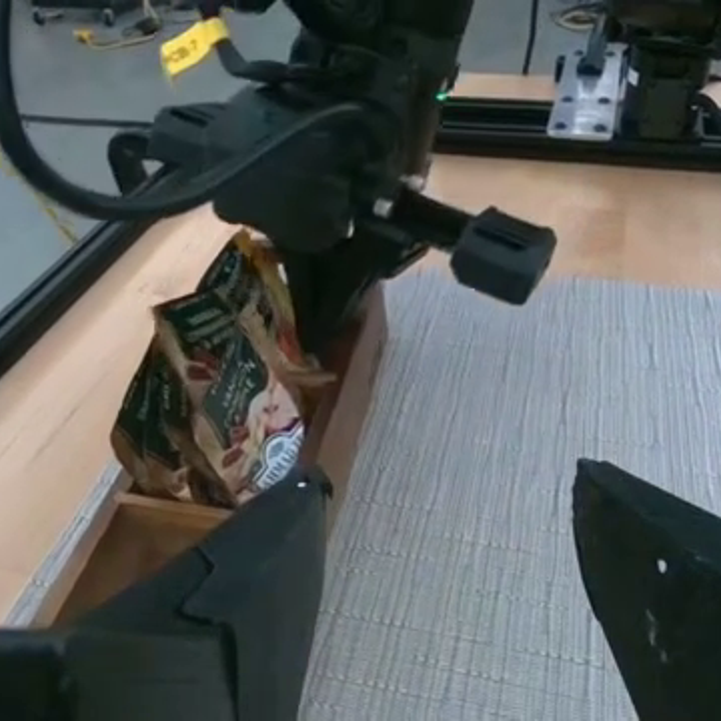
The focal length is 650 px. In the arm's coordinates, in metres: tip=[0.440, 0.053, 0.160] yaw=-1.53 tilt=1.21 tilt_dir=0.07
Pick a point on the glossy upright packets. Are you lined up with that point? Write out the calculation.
Glossy upright packets: at (221, 391)
Going straight down, the gripper lands: below the image
Gap right in the image ≈ -0.076 m
Gap up in the image ≈ 0.105 m
Image right, in the arm's axes = (cos(yaw), sin(yaw)) = (cos(-1.53), sin(-1.53)) = (0.041, -0.999)
Image up, in the arm's axes = (-sin(yaw), cos(yaw)) = (0.999, 0.041)
Move = gap right × image right + gap up × image up = -0.076 × (0.041, -0.999) + 0.105 × (0.999, 0.041) = (0.102, 0.080) m
New position = tip + move = (0.440, 0.053) + (0.102, 0.080) = (0.542, 0.133) m
Length of the move = √(0.102² + 0.080²) = 0.130 m
Lined up (within 0.02 m)? 0.130 ≥ 0.02, so no
